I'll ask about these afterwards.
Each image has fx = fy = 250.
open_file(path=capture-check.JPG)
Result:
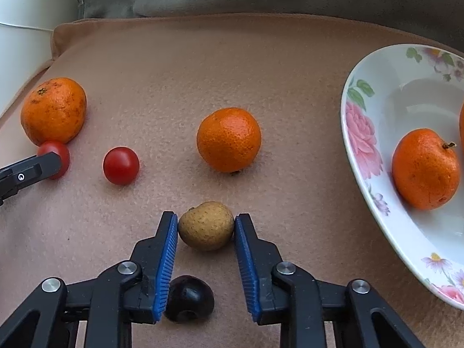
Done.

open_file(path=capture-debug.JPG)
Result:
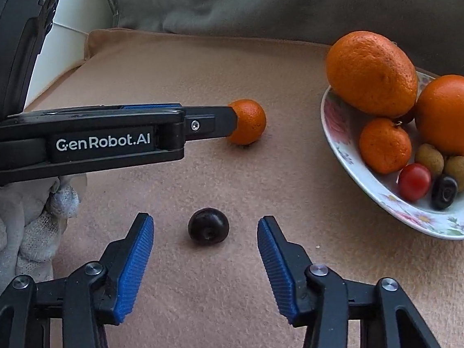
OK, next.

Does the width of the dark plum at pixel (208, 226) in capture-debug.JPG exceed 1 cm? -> yes
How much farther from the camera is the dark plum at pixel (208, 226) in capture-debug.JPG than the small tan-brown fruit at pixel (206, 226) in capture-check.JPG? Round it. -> 3 cm
